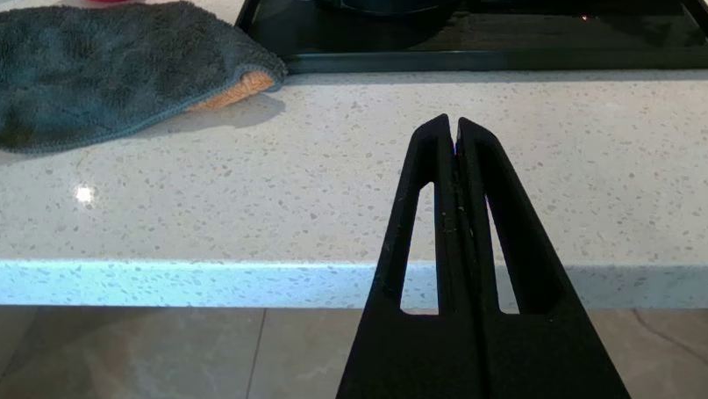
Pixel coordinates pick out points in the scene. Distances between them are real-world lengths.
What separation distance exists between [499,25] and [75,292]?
0.345 m

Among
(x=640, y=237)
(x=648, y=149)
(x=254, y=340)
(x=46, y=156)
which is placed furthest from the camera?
(x=254, y=340)

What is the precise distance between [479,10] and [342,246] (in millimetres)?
257

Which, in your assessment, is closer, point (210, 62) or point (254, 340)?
point (210, 62)

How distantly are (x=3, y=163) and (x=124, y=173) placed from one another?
8.2 centimetres

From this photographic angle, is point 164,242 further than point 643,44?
No

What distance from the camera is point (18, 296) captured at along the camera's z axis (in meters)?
0.341

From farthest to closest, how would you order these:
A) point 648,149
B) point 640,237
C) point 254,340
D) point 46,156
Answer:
point 254,340, point 46,156, point 648,149, point 640,237

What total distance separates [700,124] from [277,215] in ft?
0.891

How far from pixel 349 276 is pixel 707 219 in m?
0.197

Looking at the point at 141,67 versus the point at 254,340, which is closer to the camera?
the point at 141,67

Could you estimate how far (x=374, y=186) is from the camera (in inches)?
13.25

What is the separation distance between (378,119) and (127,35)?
0.610ft

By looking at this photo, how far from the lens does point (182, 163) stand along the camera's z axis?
1.194ft

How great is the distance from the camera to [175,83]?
378 millimetres

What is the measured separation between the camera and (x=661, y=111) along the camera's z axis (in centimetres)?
35.7

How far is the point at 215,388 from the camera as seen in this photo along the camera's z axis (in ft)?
4.066

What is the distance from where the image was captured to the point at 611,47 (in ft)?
1.336

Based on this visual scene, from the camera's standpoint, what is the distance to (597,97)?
1.218ft

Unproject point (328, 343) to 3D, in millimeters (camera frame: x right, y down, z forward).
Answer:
(-53, 310, 1271)

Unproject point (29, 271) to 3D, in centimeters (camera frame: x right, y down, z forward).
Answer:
(-17.5, 3.8, 32.6)

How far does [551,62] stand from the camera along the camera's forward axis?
0.392 meters

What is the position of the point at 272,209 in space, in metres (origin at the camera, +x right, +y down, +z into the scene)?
(-0.046, 0.005, 0.331)
